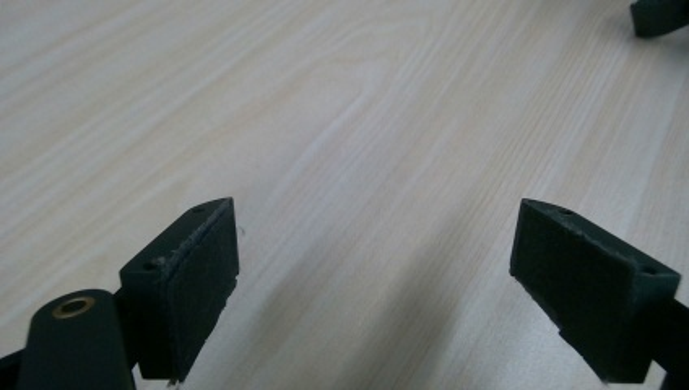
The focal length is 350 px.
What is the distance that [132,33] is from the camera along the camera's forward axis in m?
0.182

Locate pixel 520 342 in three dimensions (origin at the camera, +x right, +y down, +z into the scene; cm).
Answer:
(5.9, 4.9, 11.7)

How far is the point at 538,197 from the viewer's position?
0.471ft

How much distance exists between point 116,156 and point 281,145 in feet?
0.227

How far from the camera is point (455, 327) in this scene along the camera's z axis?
119 mm

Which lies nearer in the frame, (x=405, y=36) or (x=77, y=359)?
(x=77, y=359)

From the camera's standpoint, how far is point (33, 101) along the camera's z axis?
0.160 metres

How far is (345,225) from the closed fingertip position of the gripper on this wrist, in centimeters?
2.4

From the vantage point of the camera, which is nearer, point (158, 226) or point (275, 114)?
point (158, 226)

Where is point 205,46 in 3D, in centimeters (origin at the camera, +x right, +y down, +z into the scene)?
(-7.1, -7.6, 17.8)

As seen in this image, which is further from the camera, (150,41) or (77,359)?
(150,41)

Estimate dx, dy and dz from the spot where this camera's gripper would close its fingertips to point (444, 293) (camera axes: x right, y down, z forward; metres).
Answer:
(0.026, 0.027, 0.011)

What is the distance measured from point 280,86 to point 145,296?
0.409 ft

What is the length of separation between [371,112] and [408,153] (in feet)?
0.087

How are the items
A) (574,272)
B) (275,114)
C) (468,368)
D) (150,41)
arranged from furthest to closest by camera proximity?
(150,41)
(275,114)
(468,368)
(574,272)

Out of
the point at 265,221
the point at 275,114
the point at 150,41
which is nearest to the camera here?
the point at 265,221

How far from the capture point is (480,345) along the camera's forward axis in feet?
0.382

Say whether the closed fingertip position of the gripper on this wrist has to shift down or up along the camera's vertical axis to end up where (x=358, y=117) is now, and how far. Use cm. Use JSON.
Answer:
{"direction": "up", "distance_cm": 4.2}

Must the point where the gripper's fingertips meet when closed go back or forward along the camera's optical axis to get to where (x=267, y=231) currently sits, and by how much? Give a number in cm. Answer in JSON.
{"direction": "forward", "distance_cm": 1.9}

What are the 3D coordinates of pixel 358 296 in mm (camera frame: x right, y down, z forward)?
(5, 35, 123)

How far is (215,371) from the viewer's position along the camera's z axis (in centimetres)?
11.1

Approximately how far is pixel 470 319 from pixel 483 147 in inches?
2.93

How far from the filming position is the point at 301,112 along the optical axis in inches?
6.28

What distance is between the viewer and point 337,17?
191mm

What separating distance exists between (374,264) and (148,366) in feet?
0.259

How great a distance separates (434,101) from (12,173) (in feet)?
0.598

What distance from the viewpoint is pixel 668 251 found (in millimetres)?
133
